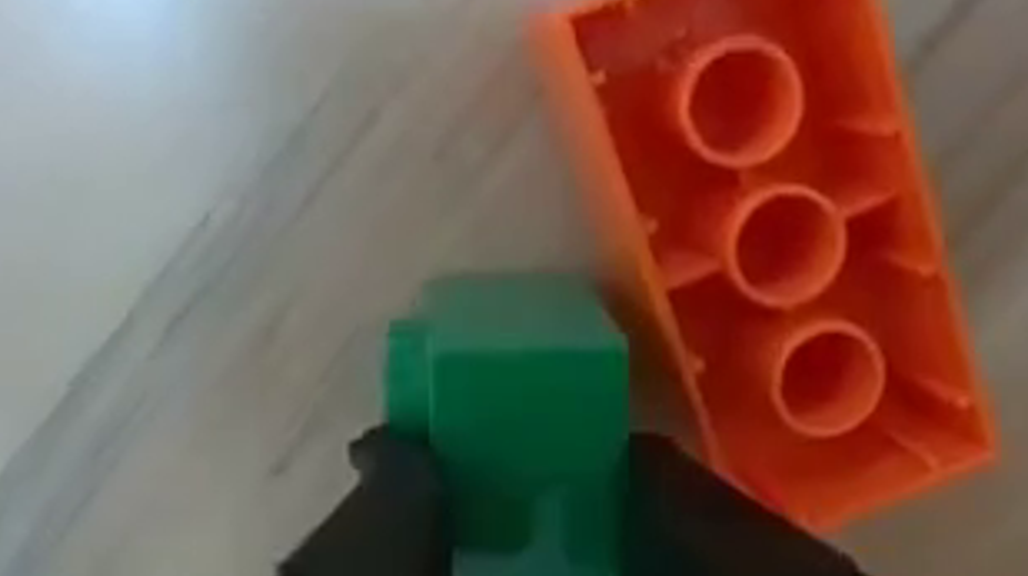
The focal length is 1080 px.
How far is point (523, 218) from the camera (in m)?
0.13
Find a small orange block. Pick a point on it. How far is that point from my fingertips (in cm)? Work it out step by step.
Where the fingertips would meet: pixel (526, 494), depth ≈ 11.0 cm
Small orange block: pixel (723, 71), depth ≈ 11.3 cm
Ahead = object depth - fingertip depth = 11.3 - 11.0 = 0.3 cm
Right of the fingertips ≈ 2.1 cm
Down from the fingertips ≈ -4.4 cm
Total distance = √(ahead² + right² + down²) = √(0.3² + 2.1² + (-4.4)²) = 4.9 cm
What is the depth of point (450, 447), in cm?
10.1
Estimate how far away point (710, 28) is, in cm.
11.1
